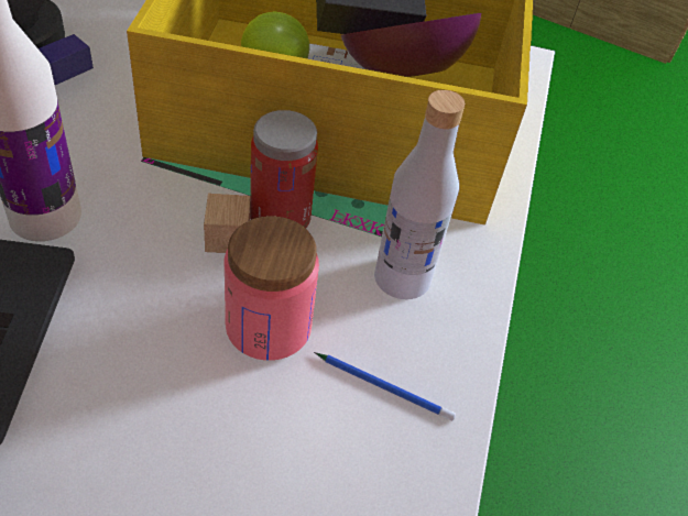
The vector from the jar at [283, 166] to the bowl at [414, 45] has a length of 209 millimetres.
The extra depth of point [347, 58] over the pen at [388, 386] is 232 millimetres.
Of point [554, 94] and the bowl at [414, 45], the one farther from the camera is point [554, 94].
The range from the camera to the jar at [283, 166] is 772 millimetres.
